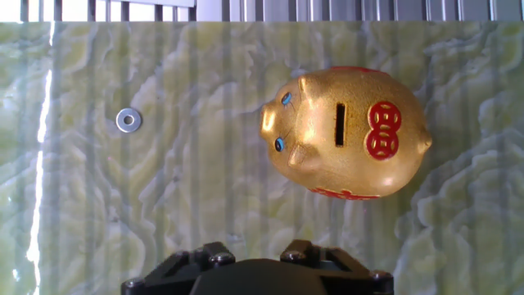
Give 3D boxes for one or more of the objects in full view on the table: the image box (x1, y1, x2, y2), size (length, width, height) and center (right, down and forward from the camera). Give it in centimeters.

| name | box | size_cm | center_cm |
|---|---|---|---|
| gold piggy bank | [260, 66, 431, 200] | [14.5, 11.8, 12.4] | [7.4, -1.0, 37.2] |

